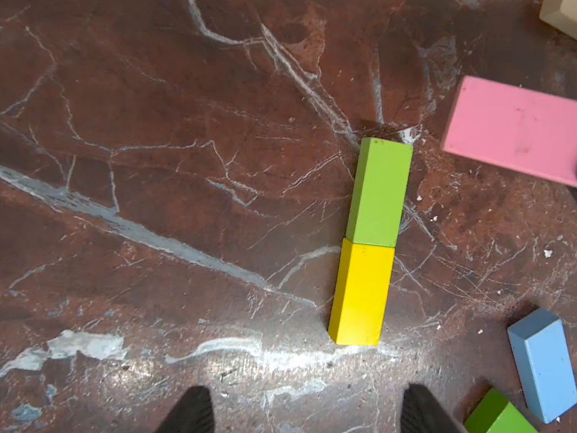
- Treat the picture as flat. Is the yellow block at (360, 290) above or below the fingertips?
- Above
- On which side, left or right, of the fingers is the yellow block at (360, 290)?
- Right
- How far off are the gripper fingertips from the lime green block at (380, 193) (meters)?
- Approx. 0.112 meters
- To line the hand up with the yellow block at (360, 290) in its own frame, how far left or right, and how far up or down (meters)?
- 0.027 meters to the right, 0.040 meters down
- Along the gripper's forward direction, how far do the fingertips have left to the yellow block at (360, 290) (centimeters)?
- Approx. 8.7 centimeters
